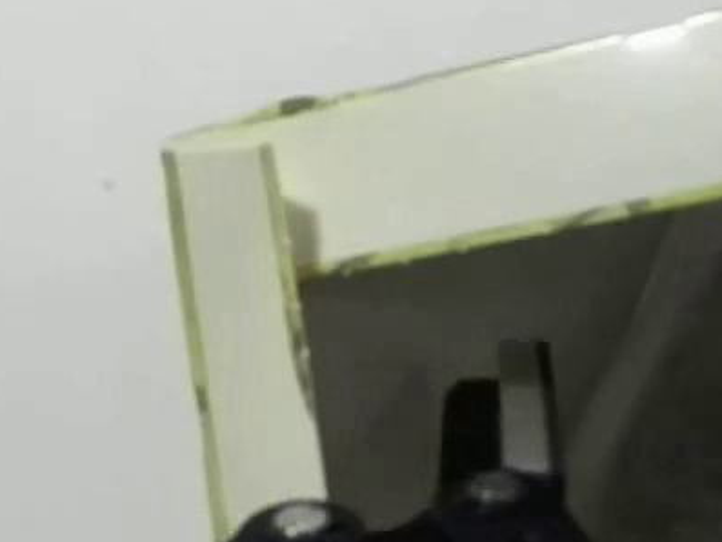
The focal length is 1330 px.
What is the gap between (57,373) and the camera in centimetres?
30.8

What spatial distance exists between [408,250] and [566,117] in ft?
0.073

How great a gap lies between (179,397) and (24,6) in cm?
9.5

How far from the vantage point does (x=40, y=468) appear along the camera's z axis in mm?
310

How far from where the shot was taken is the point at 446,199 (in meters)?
0.141

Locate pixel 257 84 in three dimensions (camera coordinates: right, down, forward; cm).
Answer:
(-2.2, -4.0, 28.8)

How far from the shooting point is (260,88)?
0.288m

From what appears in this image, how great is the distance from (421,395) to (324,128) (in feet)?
0.147

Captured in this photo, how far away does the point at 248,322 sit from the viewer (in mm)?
149

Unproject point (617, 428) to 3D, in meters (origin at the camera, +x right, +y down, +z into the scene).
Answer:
(0.036, 0.022, 0.183)

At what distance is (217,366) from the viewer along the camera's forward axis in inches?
5.93

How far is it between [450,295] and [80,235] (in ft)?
0.469

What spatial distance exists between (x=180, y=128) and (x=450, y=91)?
0.528 ft

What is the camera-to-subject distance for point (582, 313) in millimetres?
187

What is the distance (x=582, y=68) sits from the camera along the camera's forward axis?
0.447ft

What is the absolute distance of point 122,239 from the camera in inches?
11.84

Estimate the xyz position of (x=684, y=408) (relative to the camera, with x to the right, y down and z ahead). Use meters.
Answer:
(0.044, 0.019, 0.178)
